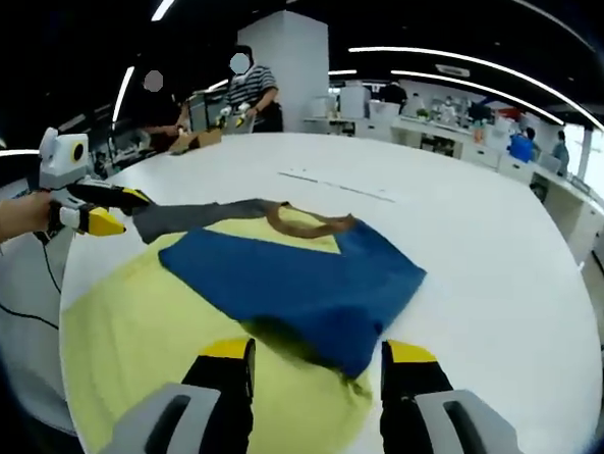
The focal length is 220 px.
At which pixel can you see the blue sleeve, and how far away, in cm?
(282, 280), 21.0 cm

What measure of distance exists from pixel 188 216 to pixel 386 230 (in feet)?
1.080

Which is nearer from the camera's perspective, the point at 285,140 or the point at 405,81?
the point at 285,140

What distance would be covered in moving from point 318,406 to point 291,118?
112.62 inches

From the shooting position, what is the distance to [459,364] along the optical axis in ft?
0.364

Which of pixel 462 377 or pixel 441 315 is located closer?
pixel 462 377

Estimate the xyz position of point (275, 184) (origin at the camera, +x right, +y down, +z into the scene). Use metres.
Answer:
(-0.057, -0.092, 0.454)

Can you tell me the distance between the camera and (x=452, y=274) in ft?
0.647

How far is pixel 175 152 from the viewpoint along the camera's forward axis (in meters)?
1.211

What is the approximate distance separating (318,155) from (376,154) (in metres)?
0.198

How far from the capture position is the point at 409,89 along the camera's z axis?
4.709 metres

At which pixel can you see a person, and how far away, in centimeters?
[243,96], 143.0 centimeters

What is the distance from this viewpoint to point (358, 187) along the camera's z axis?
0.417 metres

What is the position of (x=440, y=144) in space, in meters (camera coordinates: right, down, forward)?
(2.960, -1.851, 3.735)

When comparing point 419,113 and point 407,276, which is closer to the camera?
point 407,276

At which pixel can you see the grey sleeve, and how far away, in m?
[196,215], 0.353 m

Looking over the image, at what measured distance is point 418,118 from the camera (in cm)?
404.2

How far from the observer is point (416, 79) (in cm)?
447.0

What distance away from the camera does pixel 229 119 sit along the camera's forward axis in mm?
1473

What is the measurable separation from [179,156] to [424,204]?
117.4 cm
